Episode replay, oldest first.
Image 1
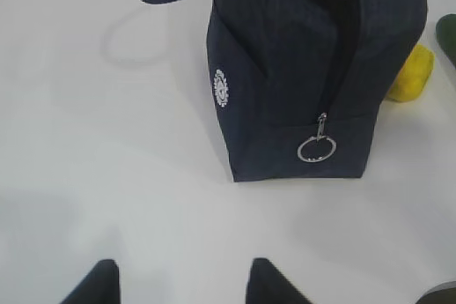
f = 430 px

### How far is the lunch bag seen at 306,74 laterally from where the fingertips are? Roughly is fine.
Something like 88 millimeters right.

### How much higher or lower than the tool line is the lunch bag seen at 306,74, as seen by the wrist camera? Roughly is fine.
32 millimeters up in the wrist view.

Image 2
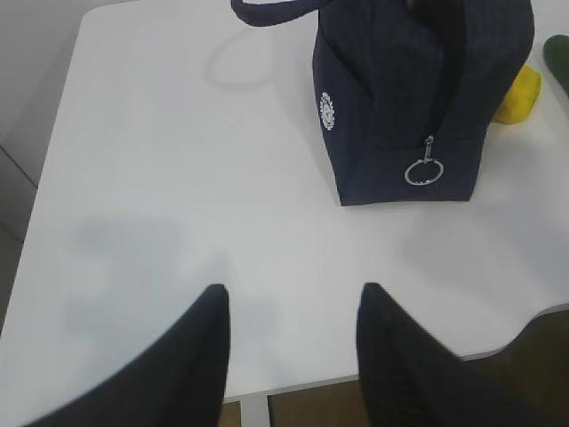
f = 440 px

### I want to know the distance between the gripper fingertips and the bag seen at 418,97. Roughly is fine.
Approximately 230 millimeters.

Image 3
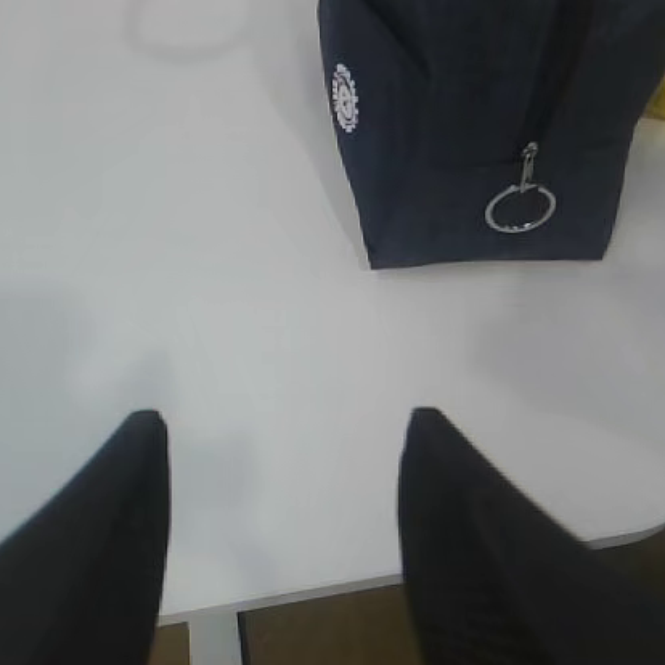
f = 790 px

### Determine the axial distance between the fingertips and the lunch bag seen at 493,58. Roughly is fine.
Looks like 210 millimeters.

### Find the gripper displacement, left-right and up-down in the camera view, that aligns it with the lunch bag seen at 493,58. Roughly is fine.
81 millimeters right and 38 millimeters up, roughly.

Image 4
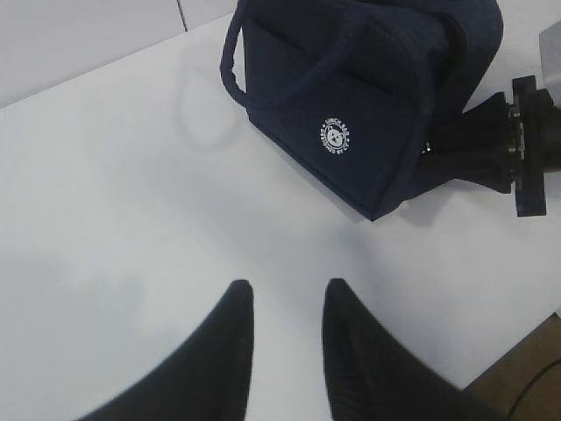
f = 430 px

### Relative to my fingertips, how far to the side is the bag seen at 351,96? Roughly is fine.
51 millimeters right to line up with the bag seen at 351,96.

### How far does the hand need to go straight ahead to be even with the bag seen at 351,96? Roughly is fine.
241 millimeters or so.

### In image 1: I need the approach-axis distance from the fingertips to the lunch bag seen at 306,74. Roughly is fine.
Looks like 211 millimeters.

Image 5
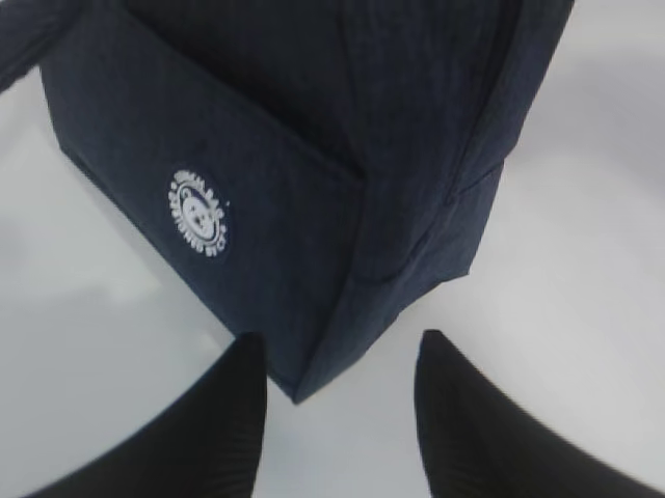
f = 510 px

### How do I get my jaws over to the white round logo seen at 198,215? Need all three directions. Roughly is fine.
50 millimeters left, 18 millimeters up and 68 millimeters forward in the gripper frame.

